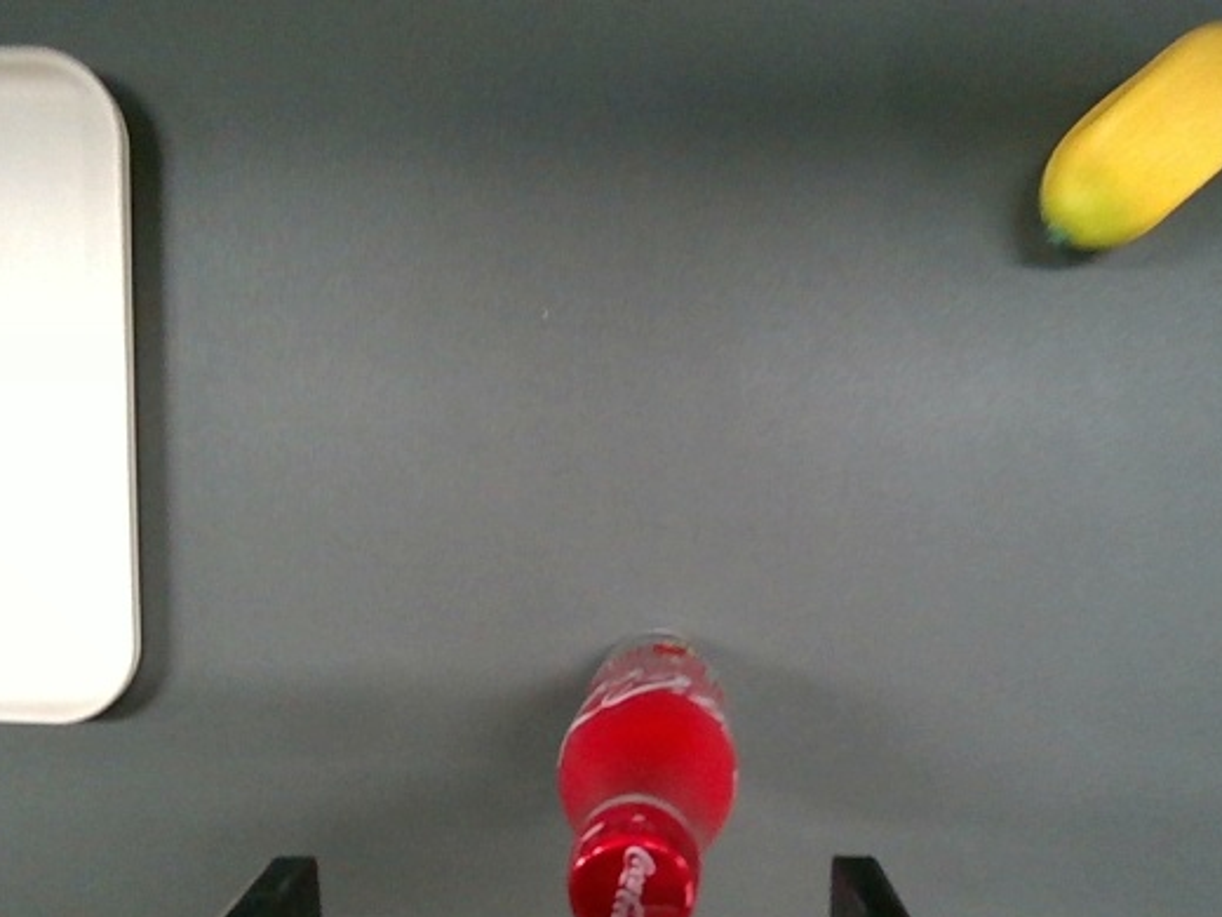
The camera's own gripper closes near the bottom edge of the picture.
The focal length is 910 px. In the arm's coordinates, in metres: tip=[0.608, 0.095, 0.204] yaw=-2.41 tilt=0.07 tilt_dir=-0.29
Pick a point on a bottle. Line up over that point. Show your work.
Bottle: at (649, 753)
Spot straight below the gripper: (597, 752)
Offset right in the picture ≈ 0.013 m
Offset up in the picture ≈ 0.001 m
Picture right, in the arm's axes = (cos(yaw), sin(yaw)) = (cos(-2.41), sin(-2.41)) = (-0.744, -0.668)
Picture up, in the arm's axes = (-sin(yaw), cos(yaw)) = (0.668, -0.744)
Move = offset right * picture right + offset up * picture up = 0.013 * (-0.744, -0.668) + 0.001 * (0.668, -0.744) = (-0.009, -0.009) m
Goal = tip + move = (0.608, 0.095) + (-0.009, -0.009) = (0.599, 0.086) m
Distance to move = sqrt((-0.009)^2 + (-0.009)^2) = 0.013 m
Lined up to begin with (within 0.02 m)? 0.013 < 0.02, so yes
